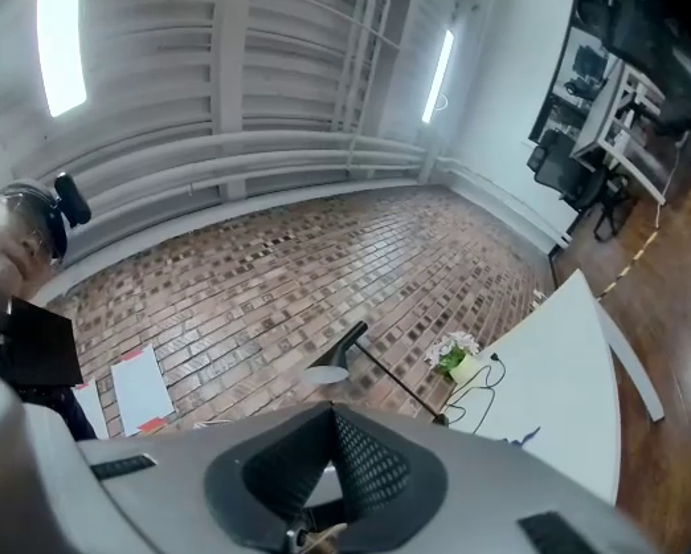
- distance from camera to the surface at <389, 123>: 238cm
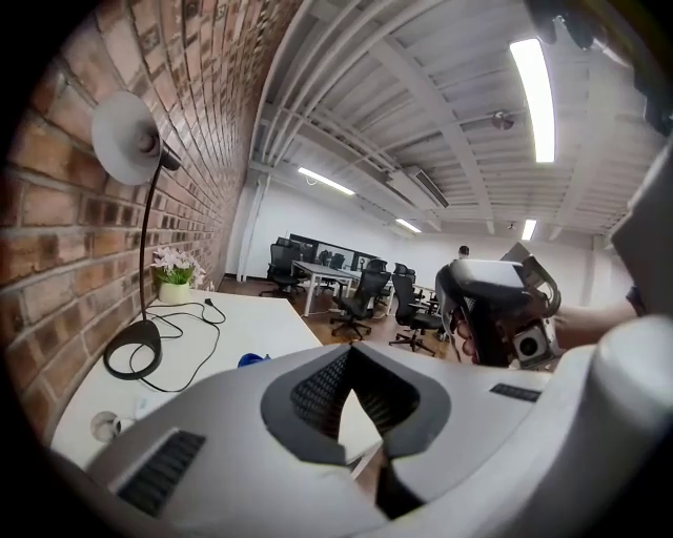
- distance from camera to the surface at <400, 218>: 470cm
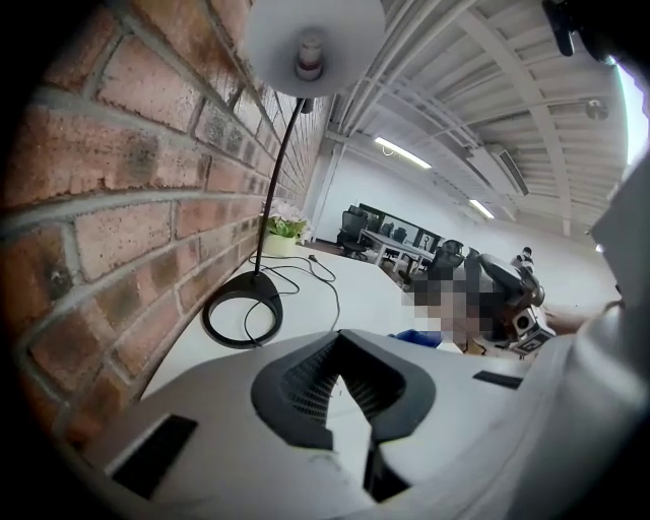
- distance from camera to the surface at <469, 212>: 378cm
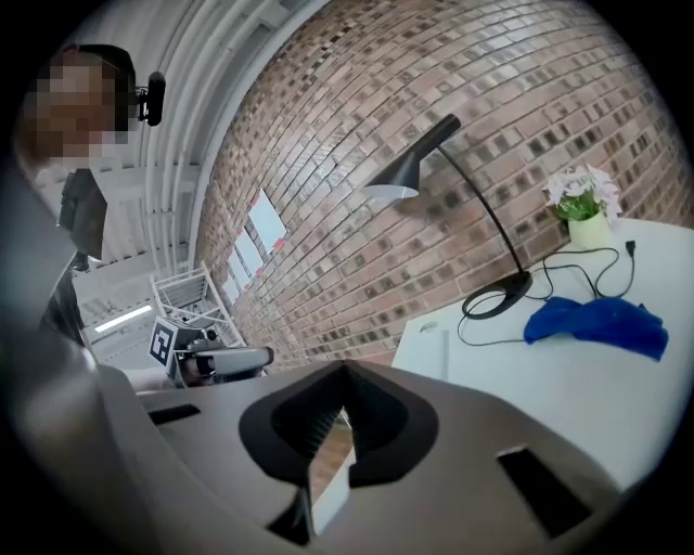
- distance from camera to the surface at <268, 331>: 115cm
